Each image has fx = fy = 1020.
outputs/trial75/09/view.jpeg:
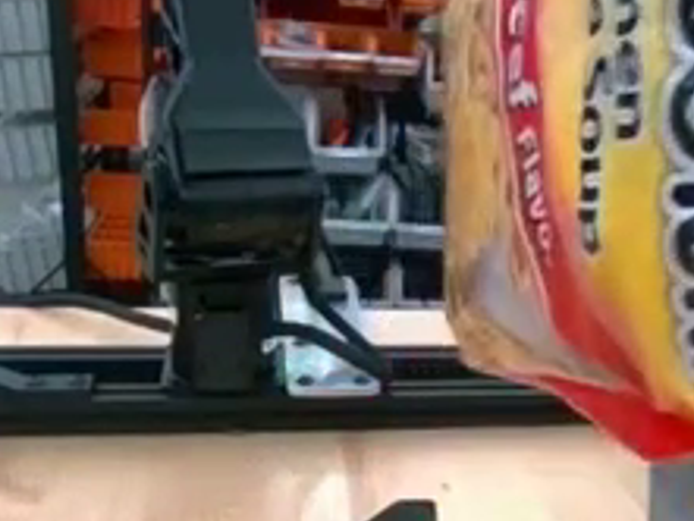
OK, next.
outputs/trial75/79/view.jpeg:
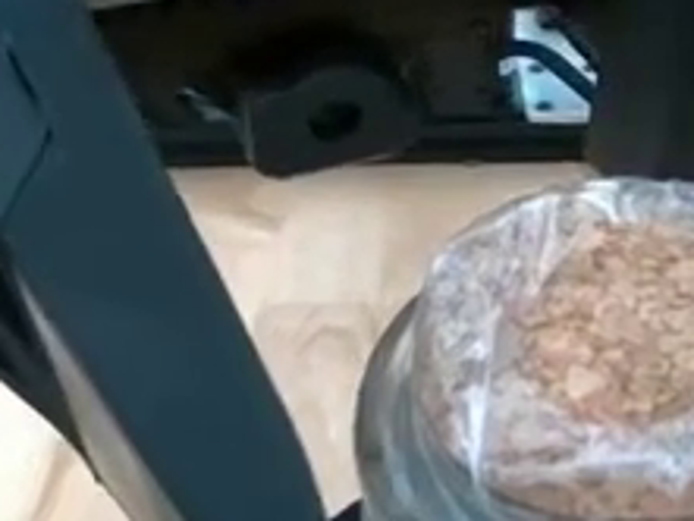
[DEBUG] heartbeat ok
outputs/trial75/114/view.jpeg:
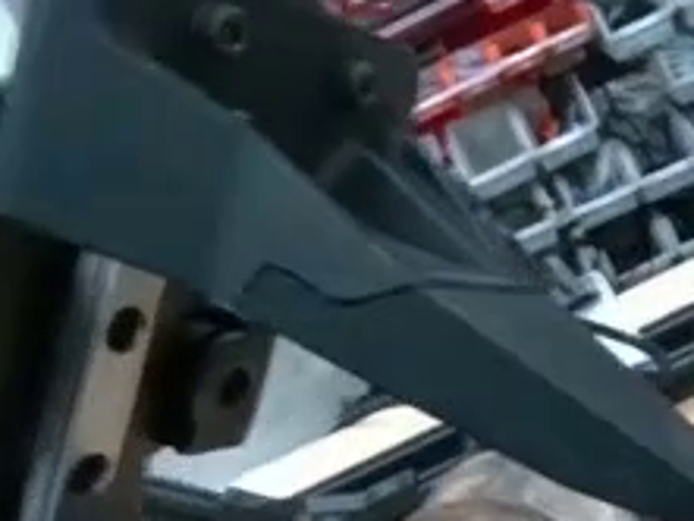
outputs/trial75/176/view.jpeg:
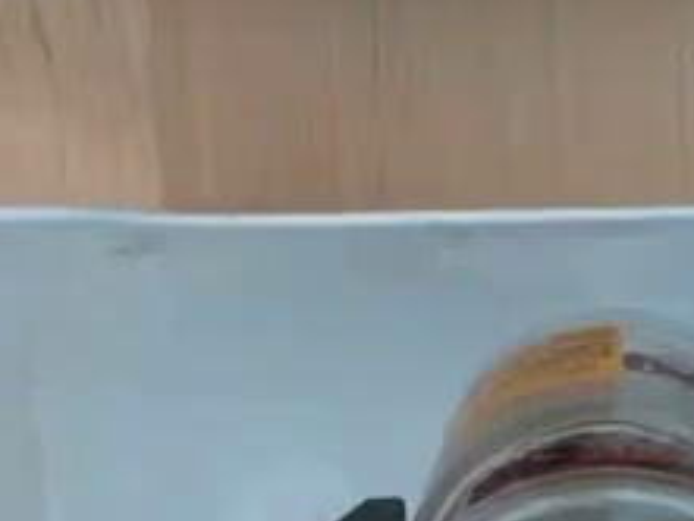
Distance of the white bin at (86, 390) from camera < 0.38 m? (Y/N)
Y.

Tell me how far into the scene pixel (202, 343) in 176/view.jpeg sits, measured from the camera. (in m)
About 0.179 m.

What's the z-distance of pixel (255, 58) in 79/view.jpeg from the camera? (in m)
0.120 m or so.

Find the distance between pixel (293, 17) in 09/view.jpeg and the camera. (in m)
The depth is 2.177 m.

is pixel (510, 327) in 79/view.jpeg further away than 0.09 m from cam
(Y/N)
N.

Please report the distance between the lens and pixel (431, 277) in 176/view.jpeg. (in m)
It's 0.181 m away.

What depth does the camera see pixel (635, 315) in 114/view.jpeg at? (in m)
About 0.617 m from the camera.

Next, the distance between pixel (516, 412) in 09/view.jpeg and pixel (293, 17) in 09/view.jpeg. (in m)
Best guess: 1.731 m.

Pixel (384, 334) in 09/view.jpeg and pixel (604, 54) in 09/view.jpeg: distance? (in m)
Best guess: 0.514 m.

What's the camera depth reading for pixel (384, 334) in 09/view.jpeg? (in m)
0.643 m or so.

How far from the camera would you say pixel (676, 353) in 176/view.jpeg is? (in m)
I'd say 0.108 m.

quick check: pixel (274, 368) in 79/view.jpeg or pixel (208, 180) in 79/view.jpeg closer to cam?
The closer one is pixel (274, 368) in 79/view.jpeg.

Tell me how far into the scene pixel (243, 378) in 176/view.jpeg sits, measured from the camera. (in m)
Its depth is about 0.180 m.

